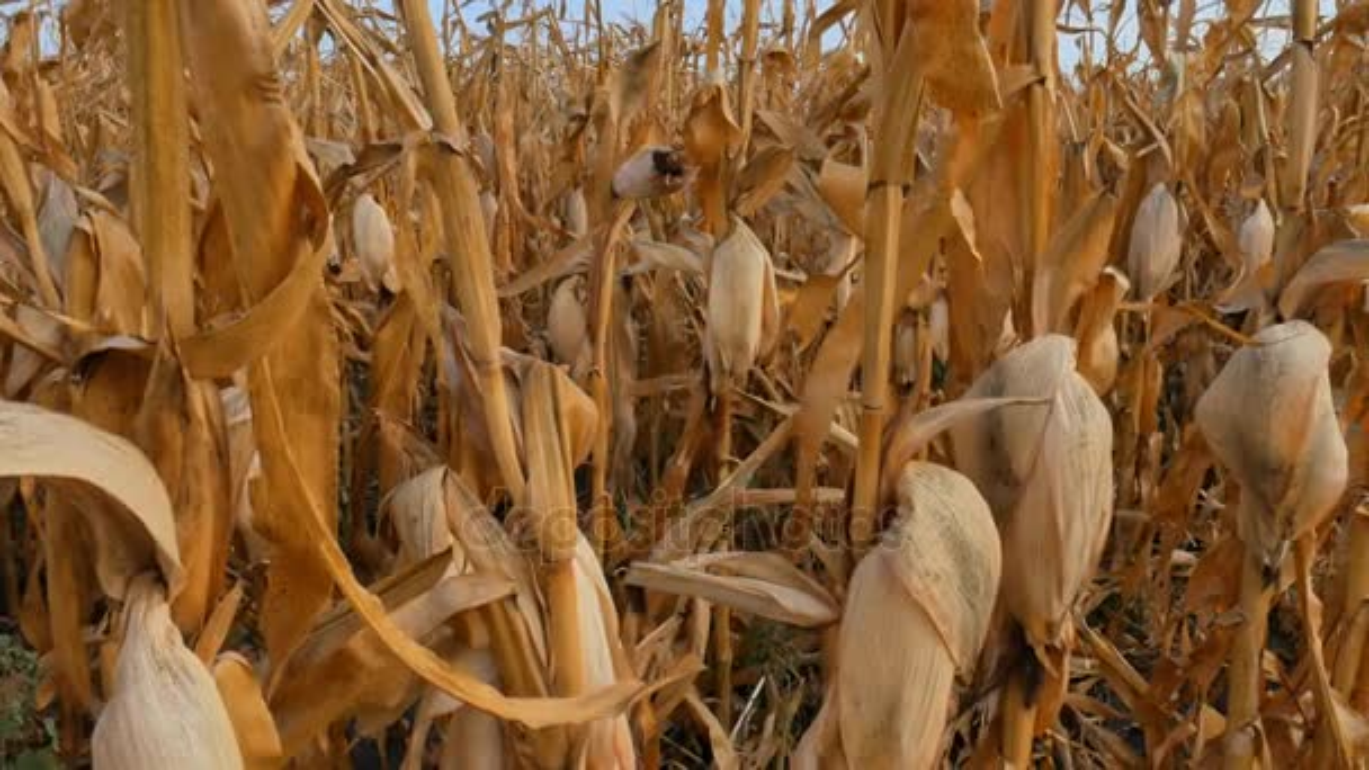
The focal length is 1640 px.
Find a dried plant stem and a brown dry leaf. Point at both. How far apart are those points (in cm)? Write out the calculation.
Dried plant stem: at (883, 278), depth ≈ 117.0 cm
Brown dry leaf: at (744, 586), depth ≈ 122.7 cm
Gap in the image plane ≈ 24.8 cm
Depth gap = 122.7 - 117.0 = 5.7 cm
Straight-line distance = √(gap in the image plane² + depth gap²) = √(24.8² + 5.7²) = 25.4 cm
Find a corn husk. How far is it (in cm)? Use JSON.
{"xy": [1041, 480], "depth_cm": 123.1}
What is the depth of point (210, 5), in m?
0.974
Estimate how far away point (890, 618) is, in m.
1.160
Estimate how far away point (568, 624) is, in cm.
121.8
